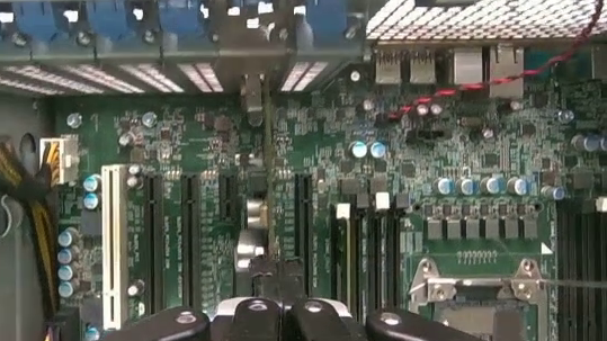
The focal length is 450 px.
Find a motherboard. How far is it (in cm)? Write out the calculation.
Location: (425, 208)
Edges: (59, 209), (575, 219)
Apparent span = √((575 - 59)² + (219 - 209)²) = 516 px
Real span ≈ 28.0 cm
Depth = focal length · real span / apparent span = 450 · 28.0 / 516 = 24.4 cm
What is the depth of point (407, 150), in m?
0.242
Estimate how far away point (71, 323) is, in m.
0.232
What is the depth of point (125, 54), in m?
0.137
